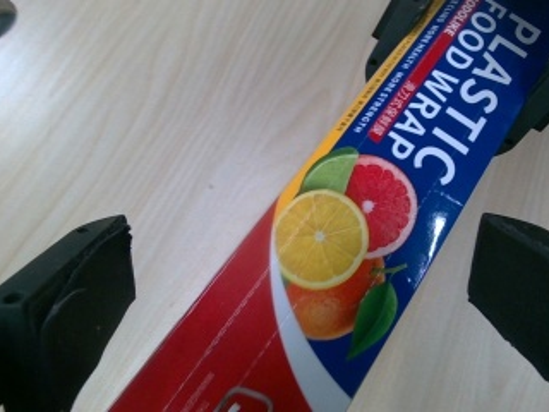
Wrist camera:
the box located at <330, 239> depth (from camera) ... 11.7 centimetres.
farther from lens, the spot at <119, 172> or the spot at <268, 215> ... The spot at <119, 172>.
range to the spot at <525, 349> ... 7.9 centimetres.
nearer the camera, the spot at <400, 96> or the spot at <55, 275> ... The spot at <55, 275>.
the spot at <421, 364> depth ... 22.1 centimetres.
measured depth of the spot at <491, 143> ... 13.2 centimetres.
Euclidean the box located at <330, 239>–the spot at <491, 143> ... 6.8 centimetres.
